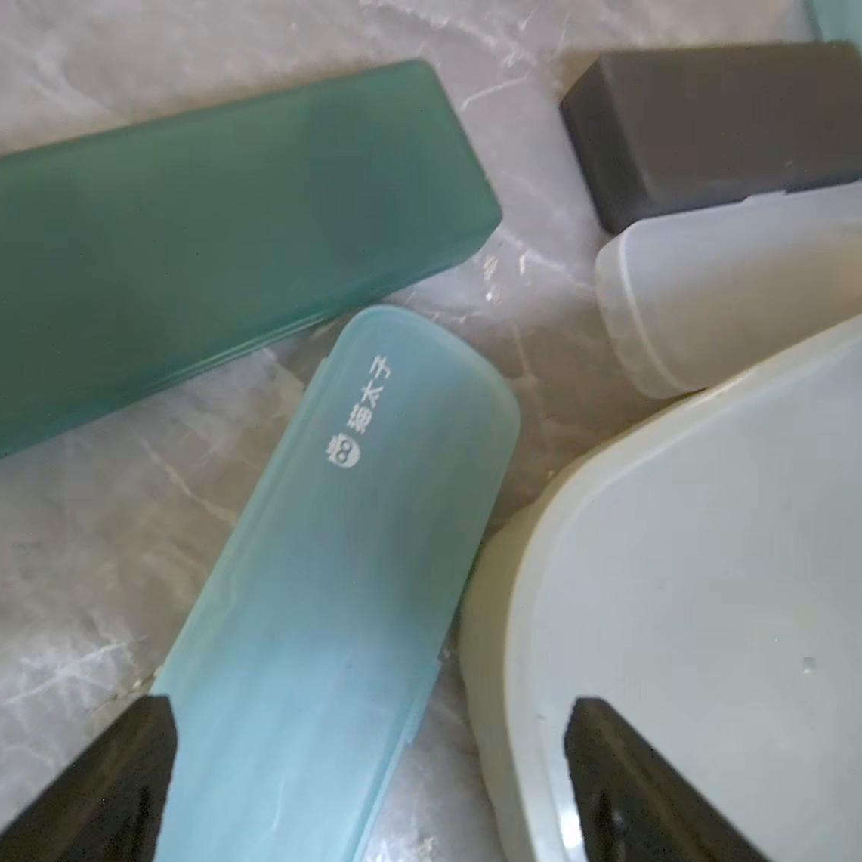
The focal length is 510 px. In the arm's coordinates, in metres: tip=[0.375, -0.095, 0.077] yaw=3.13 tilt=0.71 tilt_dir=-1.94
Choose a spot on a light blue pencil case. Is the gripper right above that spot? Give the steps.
Light blue pencil case: pixel (341, 587)
Where the gripper would land: (308, 665)
Gap right in the picture ~ 0.009 m
Gap up in the picture ~ 0.020 m
Picture right, in the arm's axes = (cos(yaw), sin(yaw)) = (cos(3.13), sin(3.13)) = (-1.000, 0.012)
Picture up, in the arm's axes = (-sin(yaw), cos(yaw)) = (-0.012, -1.000)
Move = gap right * picture right + gap up * picture up = 0.009 * (-1.000, 0.012) + 0.020 * (-0.012, -1.000) = (-0.009, -0.020) m
Target = tip + move = (0.375, -0.095) + (-0.009, -0.020) = (0.366, -0.115) m
Length of the move = sqrt((-0.009)**2 + (-0.020)**2) = 0.022 m
Lined up (within 0.02 m)? 0.022 >= 0.02, so no
